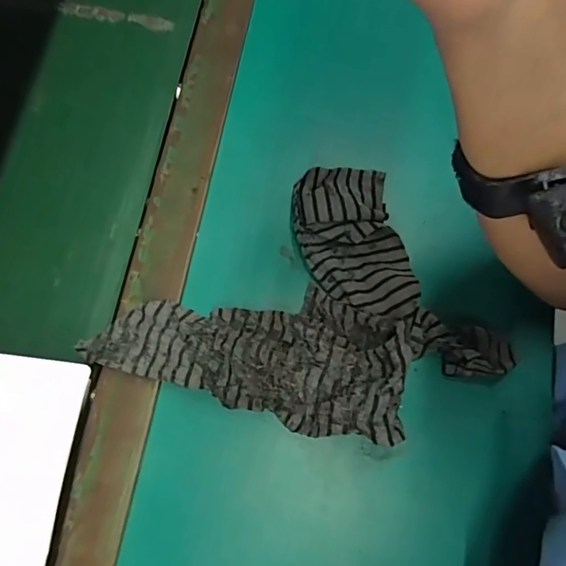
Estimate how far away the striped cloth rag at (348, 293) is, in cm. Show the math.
Endpoints: (115, 369), (382, 171)
Actual size ≈ 25.4 cm
Size in the image = √((382 − 115)² + (369 − 171)²) = 332 px
Focal length ≈ 460 px
Distance from the camera = focal length × actual size / size in the image = 460 × 25.4 / 332 = 35.2 cm
